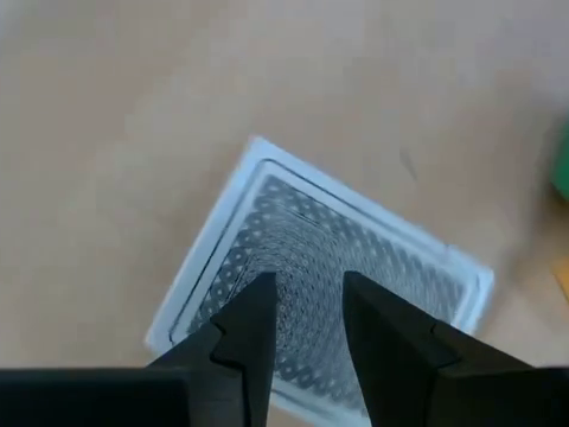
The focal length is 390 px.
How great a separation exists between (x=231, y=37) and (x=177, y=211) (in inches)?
2.21

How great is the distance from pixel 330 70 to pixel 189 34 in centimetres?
4.5

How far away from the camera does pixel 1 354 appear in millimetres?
104

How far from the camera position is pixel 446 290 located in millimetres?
124

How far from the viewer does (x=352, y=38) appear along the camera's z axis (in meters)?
0.13

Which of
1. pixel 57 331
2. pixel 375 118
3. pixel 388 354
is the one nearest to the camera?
pixel 388 354

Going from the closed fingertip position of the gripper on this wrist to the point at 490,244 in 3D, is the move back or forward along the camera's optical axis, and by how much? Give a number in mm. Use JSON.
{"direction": "forward", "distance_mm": 26}

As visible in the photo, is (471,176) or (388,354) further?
(471,176)

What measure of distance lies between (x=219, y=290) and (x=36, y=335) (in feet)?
0.18

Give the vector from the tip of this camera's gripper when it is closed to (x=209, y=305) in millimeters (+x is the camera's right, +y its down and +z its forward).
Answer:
(-28, 7, 1)

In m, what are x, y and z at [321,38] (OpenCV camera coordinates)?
(0.012, -0.056, 0.124)

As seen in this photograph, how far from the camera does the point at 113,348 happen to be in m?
0.11

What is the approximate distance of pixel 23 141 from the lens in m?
0.10

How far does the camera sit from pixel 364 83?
127 millimetres

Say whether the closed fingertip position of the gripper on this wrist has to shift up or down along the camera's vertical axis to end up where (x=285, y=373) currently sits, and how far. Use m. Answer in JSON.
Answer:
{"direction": "down", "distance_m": 0.028}

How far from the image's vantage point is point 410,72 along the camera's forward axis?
0.13 meters

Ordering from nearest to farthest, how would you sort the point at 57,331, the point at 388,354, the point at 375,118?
1. the point at 388,354
2. the point at 57,331
3. the point at 375,118

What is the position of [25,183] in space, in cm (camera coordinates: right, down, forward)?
(-7.4, -0.9, 10.5)

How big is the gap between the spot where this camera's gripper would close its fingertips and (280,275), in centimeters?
0.9

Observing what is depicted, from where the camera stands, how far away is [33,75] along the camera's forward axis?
0.11m

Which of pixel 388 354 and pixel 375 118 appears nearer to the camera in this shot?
pixel 388 354

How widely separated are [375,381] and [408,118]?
8.6cm

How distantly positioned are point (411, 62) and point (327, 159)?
0.04 m

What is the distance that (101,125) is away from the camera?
11.0cm

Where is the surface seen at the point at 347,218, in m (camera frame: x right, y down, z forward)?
(0.019, 0.002, 0.119)

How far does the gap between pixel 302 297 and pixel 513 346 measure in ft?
0.27
